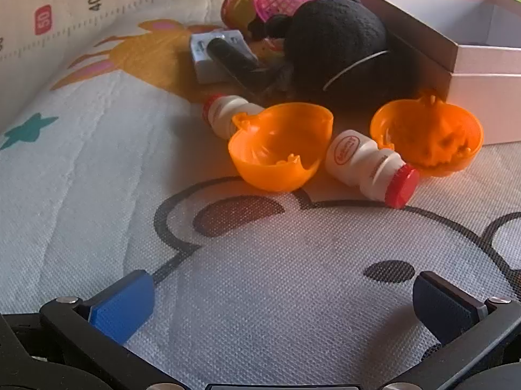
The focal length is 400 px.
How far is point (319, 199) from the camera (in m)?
0.197
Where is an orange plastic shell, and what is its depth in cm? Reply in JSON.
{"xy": [277, 147], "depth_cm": 20.8}
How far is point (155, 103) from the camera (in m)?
0.264
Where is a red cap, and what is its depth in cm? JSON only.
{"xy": [405, 179], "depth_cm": 17.8}
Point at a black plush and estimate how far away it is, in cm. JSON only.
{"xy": [328, 34], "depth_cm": 22.7}
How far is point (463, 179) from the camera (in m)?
0.211
